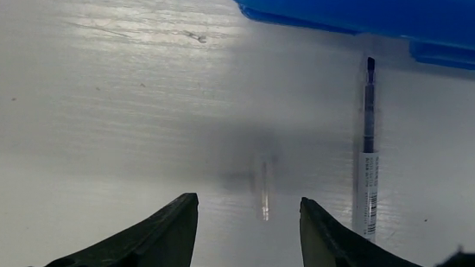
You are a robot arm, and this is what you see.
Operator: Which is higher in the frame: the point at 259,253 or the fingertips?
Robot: the fingertips
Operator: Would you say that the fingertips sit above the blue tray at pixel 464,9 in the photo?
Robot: no
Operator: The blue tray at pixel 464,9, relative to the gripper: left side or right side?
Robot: right
